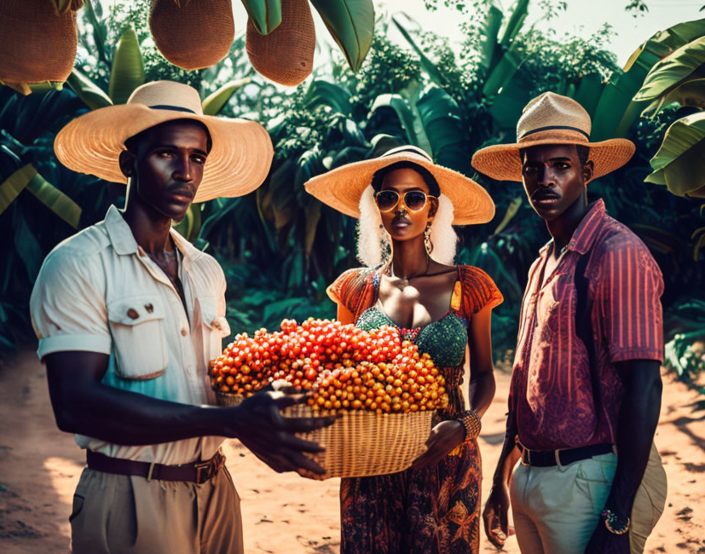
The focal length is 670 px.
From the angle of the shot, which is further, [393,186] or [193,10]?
[393,186]

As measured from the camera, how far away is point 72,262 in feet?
6.96

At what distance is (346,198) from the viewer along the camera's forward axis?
382 cm

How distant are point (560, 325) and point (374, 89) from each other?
1159 centimetres

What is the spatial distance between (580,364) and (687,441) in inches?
273

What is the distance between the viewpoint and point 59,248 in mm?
2175

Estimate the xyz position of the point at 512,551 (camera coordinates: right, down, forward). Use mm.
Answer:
(1530, 2616, 6451)

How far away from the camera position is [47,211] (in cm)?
1189

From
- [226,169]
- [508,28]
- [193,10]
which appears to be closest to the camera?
[193,10]

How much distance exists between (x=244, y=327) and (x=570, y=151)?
32.5 feet

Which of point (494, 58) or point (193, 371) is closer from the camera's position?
point (193, 371)

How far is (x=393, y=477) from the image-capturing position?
116 inches

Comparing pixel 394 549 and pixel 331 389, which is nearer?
pixel 331 389

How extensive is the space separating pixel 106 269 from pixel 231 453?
7683mm

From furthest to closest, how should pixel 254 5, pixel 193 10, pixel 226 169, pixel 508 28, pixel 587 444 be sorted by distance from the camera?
pixel 508 28 > pixel 226 169 > pixel 587 444 > pixel 193 10 > pixel 254 5

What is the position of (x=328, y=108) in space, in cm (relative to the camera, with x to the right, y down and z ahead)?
(-47, -333, 1324)

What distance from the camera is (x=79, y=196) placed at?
12.4 meters

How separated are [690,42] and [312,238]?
6.78 metres

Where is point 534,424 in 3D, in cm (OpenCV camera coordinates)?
(72, 58, 265)

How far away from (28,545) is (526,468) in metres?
5.62

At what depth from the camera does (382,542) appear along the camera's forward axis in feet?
9.49

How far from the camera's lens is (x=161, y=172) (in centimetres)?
235

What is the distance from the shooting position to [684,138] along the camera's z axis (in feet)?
19.8
